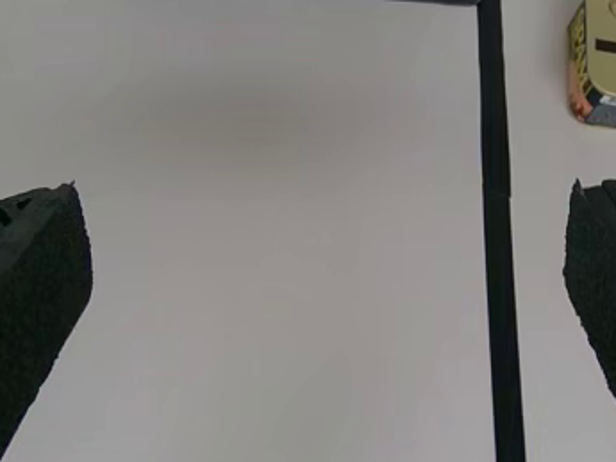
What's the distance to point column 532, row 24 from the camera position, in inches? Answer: Point column 532, row 24 sits about 20.1 in away.
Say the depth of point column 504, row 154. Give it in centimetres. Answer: Maybe 47.4 cm.
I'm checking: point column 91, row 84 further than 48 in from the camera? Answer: No
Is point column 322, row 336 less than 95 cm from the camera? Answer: Yes
